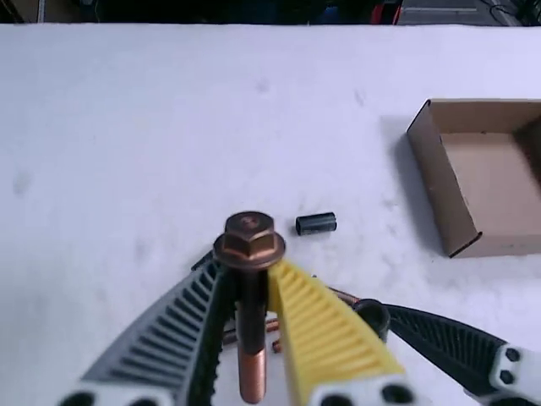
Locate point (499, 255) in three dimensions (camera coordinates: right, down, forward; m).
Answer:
(0.209, 0.047, 0.352)

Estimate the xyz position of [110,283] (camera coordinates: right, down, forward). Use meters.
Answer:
(-0.127, 0.063, 0.301)

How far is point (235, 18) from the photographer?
54.7 cm

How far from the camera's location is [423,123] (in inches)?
14.72

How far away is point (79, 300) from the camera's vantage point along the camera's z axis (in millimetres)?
293

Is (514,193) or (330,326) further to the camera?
(514,193)

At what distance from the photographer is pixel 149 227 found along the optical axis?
32.7 centimetres

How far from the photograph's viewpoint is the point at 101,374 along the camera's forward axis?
8.0 cm

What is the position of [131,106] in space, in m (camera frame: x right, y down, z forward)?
(-0.141, -0.097, 0.386)

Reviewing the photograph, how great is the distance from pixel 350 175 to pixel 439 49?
23.7cm

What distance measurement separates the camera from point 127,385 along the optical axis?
0.077 metres

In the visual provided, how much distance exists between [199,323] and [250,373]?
0.049m

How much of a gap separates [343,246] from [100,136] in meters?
0.251

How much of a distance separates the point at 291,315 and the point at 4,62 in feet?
1.472

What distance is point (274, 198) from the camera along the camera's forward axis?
35.3cm

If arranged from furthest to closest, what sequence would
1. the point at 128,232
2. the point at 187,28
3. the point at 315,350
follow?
the point at 187,28
the point at 128,232
the point at 315,350

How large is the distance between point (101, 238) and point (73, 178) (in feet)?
0.216

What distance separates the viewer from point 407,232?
0.354 meters

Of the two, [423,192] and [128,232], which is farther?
[423,192]

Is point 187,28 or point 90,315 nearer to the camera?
point 90,315

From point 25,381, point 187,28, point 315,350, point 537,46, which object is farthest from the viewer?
point 537,46

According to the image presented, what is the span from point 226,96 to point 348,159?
145mm

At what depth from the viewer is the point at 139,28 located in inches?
17.35
